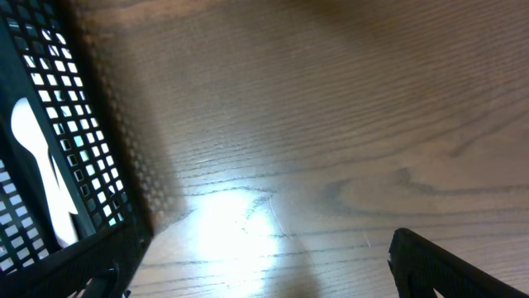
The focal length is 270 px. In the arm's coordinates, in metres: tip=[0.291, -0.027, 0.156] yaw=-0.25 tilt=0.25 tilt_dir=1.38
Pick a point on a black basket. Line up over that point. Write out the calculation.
Black basket: pixel (46, 73)
Where the gripper would land: (265, 152)
Offset right in the picture ≈ -0.160 m
Offset up in the picture ≈ 0.071 m
Picture right, in the arm's axes = (cos(yaw), sin(yaw)) = (cos(-0.25), sin(-0.25)) = (0.969, -0.247)
Picture up, in the arm's axes = (-sin(yaw), cos(yaw)) = (0.247, 0.969)
Move = offset right × picture right + offset up × picture up = -0.160 × (0.969, -0.247) + 0.071 × (0.247, 0.969) = (-0.138, 0.108) m
New position = tip + move = (0.291, -0.027) + (-0.138, 0.108) = (0.153, 0.081) m
Distance to move = √((-0.138)² + 0.108²) = 0.175 m
Lined up before the move (within 0.02 m)? 0.175 ≥ 0.02, so no
